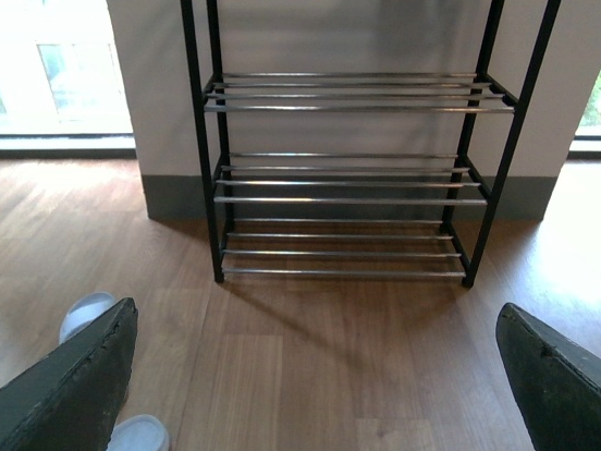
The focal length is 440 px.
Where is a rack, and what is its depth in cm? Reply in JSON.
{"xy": [246, 239], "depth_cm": 95.8}
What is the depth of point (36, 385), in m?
0.069
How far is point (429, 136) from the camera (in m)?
0.929
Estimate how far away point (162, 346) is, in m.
0.714
